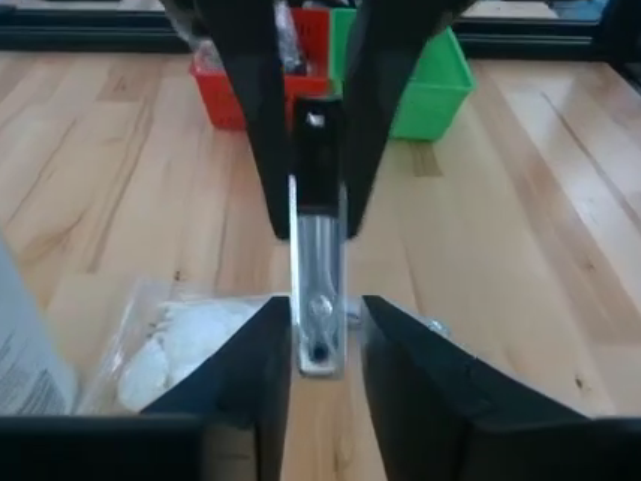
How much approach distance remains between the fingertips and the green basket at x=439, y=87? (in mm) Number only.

291

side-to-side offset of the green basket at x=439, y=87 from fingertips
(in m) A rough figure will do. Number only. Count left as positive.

-0.11

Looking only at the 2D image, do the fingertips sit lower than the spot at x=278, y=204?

yes

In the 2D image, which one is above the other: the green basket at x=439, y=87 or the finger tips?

the green basket at x=439, y=87

